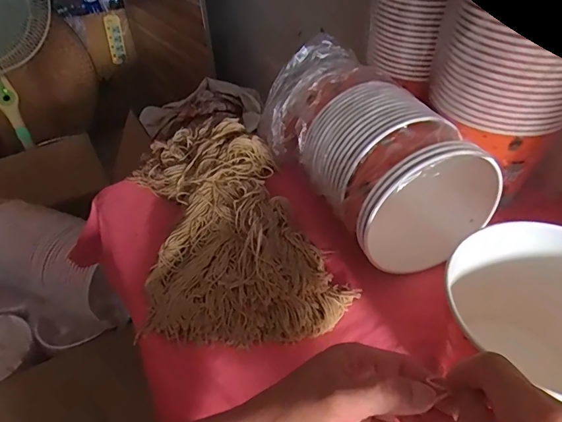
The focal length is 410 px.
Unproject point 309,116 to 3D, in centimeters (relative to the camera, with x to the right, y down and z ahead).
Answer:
(3.7, -12.4, 54.5)

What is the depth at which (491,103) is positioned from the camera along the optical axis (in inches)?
18.41

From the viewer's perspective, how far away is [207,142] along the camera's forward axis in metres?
0.627

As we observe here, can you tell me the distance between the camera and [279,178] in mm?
622

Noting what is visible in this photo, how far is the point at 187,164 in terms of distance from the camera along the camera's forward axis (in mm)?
605

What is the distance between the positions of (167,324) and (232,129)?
34.1 centimetres

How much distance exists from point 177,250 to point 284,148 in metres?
0.215

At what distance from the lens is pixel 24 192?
129.5 centimetres

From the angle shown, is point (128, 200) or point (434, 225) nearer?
point (434, 225)

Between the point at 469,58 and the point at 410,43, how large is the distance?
0.132 meters

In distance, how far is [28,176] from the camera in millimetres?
1263

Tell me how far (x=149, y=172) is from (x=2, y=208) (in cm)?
41.9

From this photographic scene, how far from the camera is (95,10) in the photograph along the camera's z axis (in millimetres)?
1986

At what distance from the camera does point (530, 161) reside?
52.6 centimetres

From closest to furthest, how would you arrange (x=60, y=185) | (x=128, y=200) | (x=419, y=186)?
1. (x=419, y=186)
2. (x=128, y=200)
3. (x=60, y=185)

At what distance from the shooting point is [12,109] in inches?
53.58

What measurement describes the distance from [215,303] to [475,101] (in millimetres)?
371

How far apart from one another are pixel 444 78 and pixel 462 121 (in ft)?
0.201

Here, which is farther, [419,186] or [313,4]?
[313,4]

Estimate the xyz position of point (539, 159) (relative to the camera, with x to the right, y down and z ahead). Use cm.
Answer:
(33.2, -6.6, 53.2)

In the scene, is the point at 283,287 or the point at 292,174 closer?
the point at 283,287

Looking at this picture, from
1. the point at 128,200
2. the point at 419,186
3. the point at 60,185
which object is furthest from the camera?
the point at 60,185

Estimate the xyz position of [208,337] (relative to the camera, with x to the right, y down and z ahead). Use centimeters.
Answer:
(-7.8, 13.5, 44.5)
